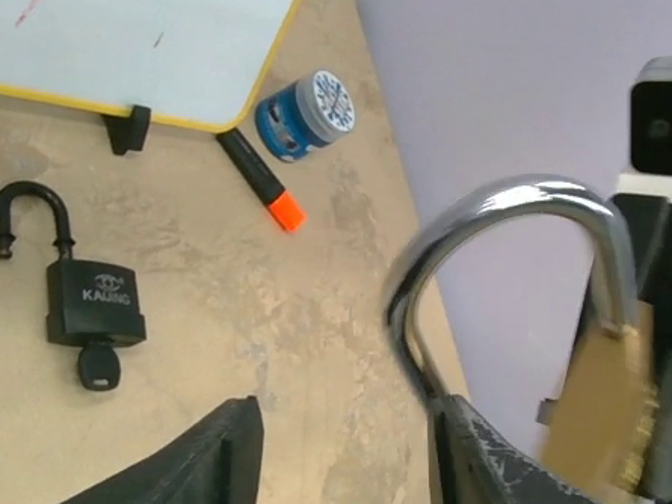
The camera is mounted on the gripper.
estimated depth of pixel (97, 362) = 39.0 cm.
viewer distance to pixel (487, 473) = 9.2 cm.
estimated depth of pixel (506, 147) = 79.1 cm.
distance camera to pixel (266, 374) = 52.6 cm.
